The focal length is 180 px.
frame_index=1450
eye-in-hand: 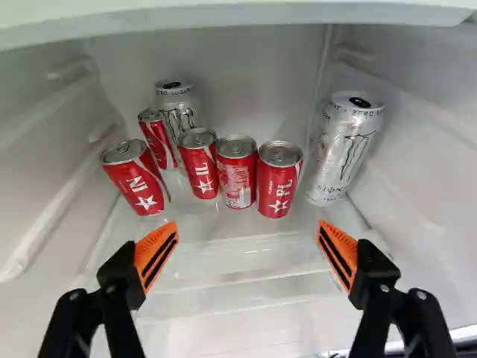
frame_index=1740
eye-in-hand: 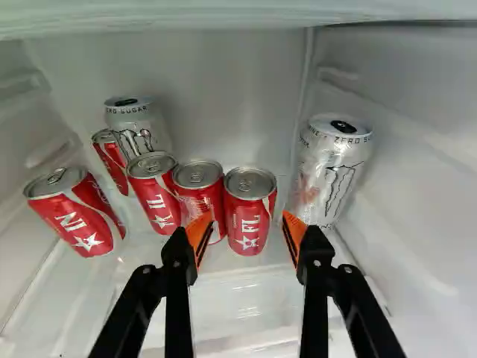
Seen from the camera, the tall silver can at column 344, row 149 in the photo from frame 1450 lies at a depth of 20.8 cm.
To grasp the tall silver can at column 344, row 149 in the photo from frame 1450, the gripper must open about 5.9 cm.
